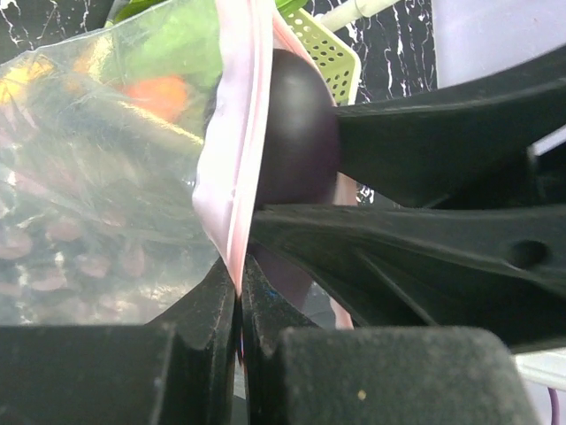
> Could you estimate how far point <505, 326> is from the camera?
11.8 centimetres
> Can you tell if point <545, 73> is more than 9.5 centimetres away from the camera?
Yes
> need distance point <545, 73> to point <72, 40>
38.1 centimetres
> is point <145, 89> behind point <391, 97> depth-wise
No
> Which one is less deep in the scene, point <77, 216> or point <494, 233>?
Point <494, 233>
